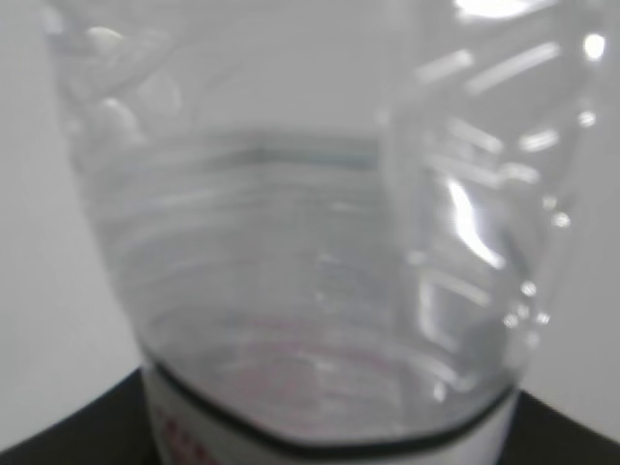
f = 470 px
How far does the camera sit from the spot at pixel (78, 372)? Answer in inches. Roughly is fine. The depth is 12 inches.
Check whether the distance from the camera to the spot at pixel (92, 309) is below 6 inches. No
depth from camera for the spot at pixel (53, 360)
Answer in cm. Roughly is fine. 31 centimeters from the camera.
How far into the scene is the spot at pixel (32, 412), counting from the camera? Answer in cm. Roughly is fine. 29 centimeters, roughly.
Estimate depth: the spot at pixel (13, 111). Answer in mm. Looks like 319 millimeters.
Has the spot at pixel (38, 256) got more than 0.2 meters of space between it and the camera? Yes
